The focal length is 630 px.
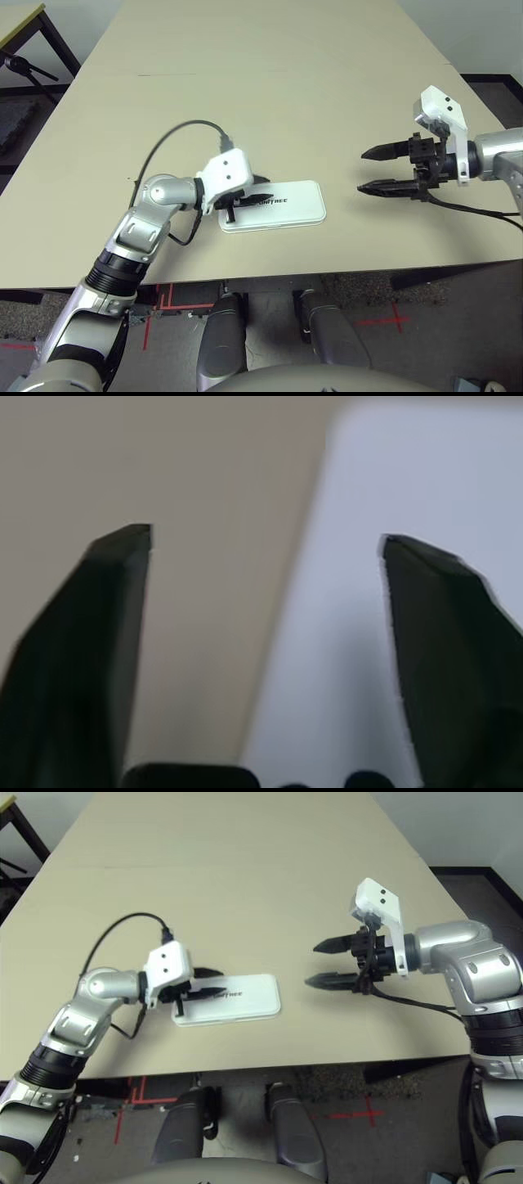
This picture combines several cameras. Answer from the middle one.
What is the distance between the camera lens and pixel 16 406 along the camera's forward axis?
0.28 m

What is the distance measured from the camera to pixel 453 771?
8.7 cm

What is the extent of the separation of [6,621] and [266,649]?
95 millimetres

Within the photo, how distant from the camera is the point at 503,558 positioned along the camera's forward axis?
200 mm

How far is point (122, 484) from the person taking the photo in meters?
0.25

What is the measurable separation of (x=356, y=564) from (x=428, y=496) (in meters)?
0.04

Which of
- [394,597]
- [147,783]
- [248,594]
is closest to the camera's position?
[147,783]

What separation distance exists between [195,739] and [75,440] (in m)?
0.15

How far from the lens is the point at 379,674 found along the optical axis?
0.19m

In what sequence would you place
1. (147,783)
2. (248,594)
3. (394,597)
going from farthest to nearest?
(248,594) > (394,597) > (147,783)

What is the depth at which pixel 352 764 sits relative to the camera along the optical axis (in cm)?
17.4

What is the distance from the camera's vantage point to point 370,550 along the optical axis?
209 millimetres

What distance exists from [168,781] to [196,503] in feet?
0.58

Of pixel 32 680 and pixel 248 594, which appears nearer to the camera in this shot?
pixel 32 680

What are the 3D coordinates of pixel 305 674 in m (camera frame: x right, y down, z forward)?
(0.013, 0.024, 0.188)

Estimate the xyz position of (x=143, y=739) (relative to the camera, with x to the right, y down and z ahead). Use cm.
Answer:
(-3.6, 4.4, 19.1)

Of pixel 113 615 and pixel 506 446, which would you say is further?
pixel 506 446

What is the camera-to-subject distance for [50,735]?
0.07 metres

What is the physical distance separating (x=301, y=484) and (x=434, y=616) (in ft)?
0.47

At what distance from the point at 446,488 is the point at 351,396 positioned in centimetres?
6.3

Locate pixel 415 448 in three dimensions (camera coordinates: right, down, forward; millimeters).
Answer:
(56, -53, 227)

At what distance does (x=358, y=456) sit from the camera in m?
0.23
